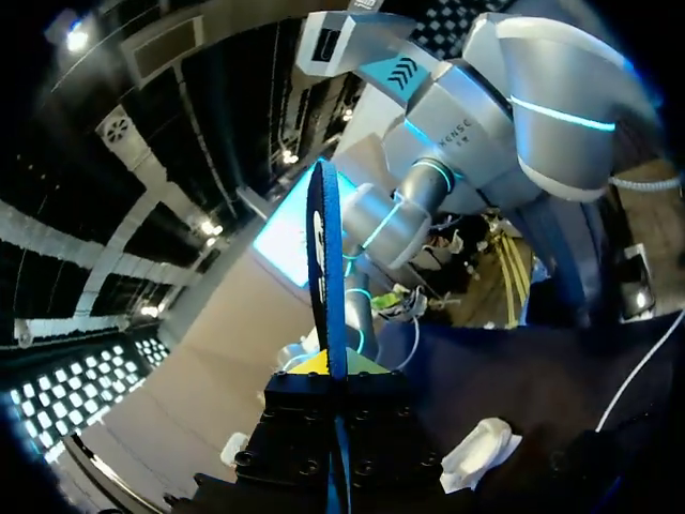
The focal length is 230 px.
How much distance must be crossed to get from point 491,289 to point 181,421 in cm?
327.9

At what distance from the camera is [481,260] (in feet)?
6.724

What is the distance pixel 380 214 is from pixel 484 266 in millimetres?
2038

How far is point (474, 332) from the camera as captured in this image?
605 mm

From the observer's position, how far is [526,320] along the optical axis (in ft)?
2.700

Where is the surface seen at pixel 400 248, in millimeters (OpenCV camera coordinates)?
(123, -28, 451)

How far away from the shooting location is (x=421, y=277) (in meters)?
2.222

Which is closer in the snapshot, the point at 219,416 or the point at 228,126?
the point at 219,416

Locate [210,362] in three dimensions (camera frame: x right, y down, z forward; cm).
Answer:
(-154.6, 118.5, 217.5)

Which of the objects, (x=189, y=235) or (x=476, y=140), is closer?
(x=476, y=140)

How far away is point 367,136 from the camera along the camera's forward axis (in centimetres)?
269.3

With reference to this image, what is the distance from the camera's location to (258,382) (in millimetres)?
2231

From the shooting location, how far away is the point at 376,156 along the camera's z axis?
2.617 meters

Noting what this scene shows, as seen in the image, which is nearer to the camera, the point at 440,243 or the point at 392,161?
the point at 392,161

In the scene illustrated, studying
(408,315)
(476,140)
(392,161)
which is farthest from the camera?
(408,315)

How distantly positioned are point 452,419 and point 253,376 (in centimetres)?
239.1

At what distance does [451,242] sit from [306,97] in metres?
4.756

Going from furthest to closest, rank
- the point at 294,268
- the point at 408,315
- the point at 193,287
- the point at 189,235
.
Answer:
the point at 193,287, the point at 189,235, the point at 294,268, the point at 408,315

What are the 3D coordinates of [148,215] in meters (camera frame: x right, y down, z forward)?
(-3.781, -0.920, 3.178)

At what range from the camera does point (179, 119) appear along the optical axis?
2.578 m

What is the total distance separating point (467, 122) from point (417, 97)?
4.32 inches

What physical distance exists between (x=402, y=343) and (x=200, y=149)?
481.0 centimetres

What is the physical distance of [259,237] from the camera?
6.770 ft
